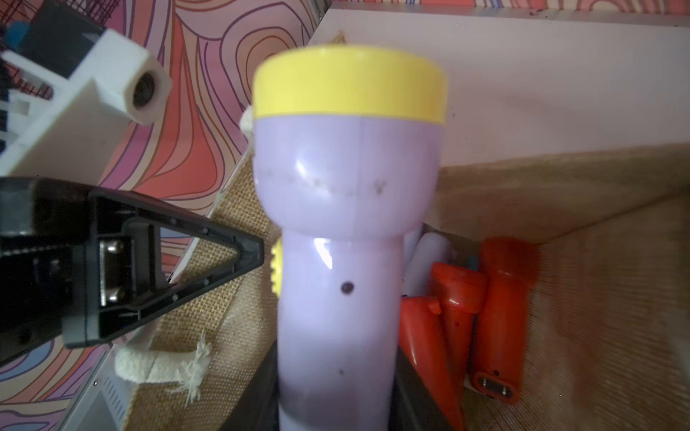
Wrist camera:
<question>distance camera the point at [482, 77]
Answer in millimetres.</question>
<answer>358 millimetres</answer>
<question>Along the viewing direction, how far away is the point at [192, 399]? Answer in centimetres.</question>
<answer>13.8 centimetres</answer>
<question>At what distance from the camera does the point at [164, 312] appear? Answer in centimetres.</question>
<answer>12.5 centimetres</answer>
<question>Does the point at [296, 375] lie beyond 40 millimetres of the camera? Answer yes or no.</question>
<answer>yes</answer>
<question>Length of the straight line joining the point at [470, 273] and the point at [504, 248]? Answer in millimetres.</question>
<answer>39 millimetres</answer>
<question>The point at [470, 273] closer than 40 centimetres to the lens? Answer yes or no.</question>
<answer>yes</answer>
